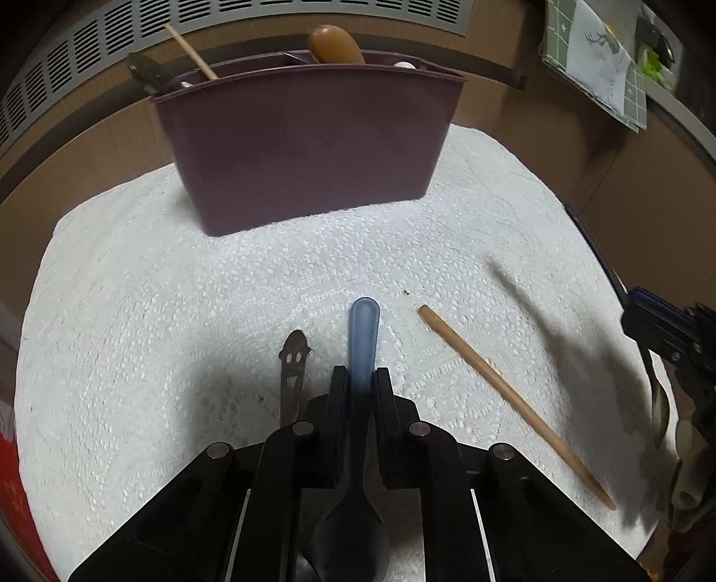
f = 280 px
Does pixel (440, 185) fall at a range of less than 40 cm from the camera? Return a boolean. true
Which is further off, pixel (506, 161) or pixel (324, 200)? pixel (506, 161)
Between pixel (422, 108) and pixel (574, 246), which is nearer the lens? pixel (422, 108)
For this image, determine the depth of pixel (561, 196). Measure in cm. 56.9
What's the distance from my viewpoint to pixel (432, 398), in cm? 12.7
